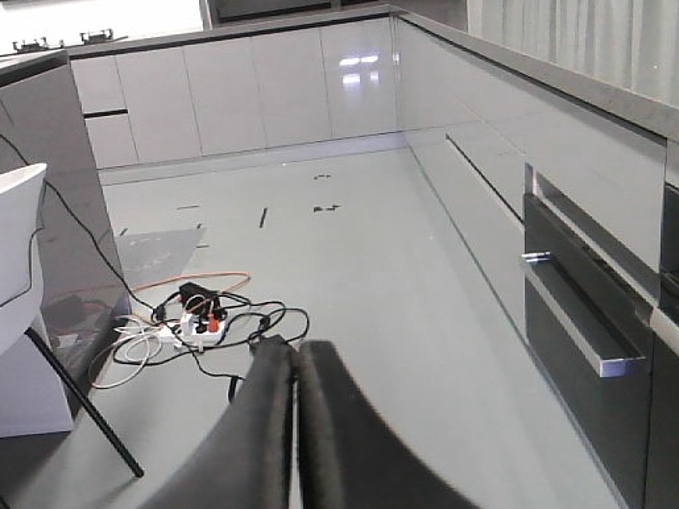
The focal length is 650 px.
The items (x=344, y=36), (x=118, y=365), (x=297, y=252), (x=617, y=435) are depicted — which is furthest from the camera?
(x=344, y=36)

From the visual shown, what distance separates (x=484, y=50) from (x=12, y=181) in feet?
3.588

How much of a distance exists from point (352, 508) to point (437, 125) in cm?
258.8

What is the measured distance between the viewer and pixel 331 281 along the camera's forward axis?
233.7 centimetres

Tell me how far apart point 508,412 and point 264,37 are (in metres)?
2.628

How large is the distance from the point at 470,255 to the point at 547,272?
1020mm

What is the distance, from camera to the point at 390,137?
3824mm

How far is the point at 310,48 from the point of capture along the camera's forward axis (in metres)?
3.575

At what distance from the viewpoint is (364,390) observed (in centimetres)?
172.0

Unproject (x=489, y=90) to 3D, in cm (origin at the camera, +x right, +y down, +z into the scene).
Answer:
(37.1, -40.8, 163.5)

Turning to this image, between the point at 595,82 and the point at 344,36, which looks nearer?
the point at 595,82

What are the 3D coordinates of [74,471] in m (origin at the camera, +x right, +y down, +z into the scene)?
(-0.632, 0.517, 1.549)

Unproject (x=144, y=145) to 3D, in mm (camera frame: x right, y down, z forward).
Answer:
(-1162, -648, 3790)

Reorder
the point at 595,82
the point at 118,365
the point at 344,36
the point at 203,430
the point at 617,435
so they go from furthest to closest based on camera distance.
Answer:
the point at 344,36 > the point at 118,365 > the point at 203,430 > the point at 617,435 > the point at 595,82

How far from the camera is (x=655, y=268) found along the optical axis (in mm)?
907

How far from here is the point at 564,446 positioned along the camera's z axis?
1479 mm

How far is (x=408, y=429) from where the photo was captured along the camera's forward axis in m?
1.572

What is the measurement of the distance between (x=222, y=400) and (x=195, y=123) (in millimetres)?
2363

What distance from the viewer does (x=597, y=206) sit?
1077 millimetres

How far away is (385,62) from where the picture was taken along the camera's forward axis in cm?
363.0

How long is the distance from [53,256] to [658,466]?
1456mm

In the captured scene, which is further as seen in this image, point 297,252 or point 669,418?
point 297,252

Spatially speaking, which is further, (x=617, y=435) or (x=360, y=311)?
(x=360, y=311)
